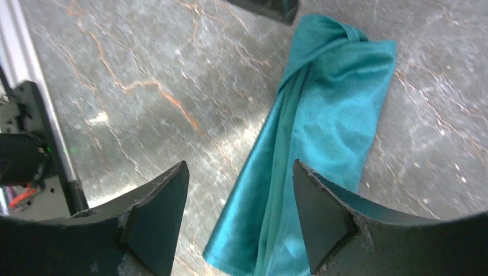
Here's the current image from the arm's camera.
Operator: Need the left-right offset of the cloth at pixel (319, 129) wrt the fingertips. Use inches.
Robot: My estimate is 2.7 in to the right.
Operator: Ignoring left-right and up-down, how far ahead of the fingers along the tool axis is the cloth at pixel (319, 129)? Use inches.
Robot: About 2.3 in.
